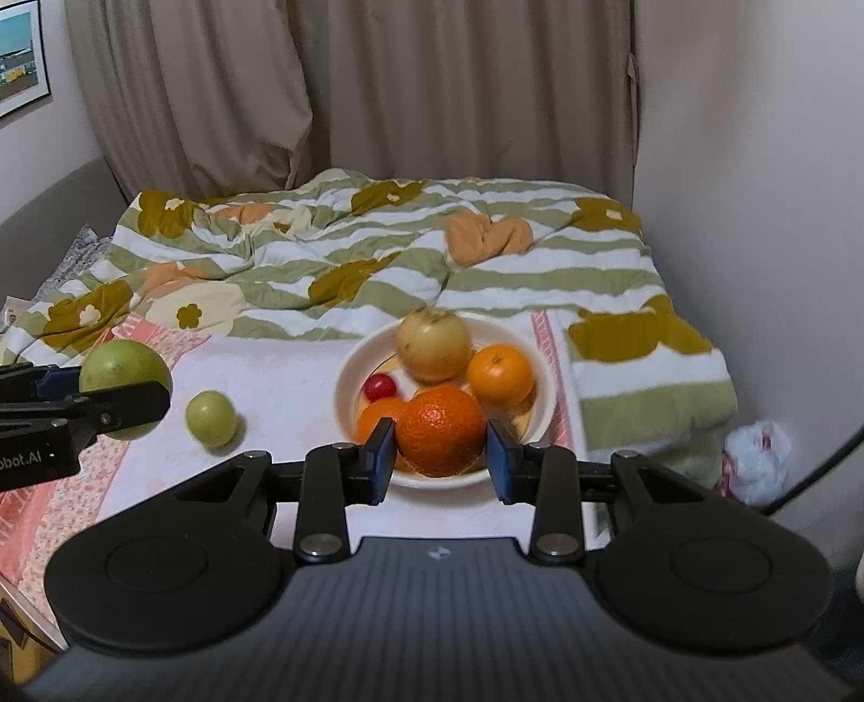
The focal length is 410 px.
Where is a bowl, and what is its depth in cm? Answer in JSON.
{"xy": [376, 347], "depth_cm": 40.7}
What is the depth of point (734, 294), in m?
0.70
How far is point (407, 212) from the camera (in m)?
1.11
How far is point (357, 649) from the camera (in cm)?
3.6
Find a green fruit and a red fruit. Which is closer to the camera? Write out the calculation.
Green fruit: at (211, 418), depth ≈ 32.8 cm
Red fruit: at (379, 386), depth ≈ 36.2 cm
Compare the depths: 32.8 < 36.2
Closer: green fruit
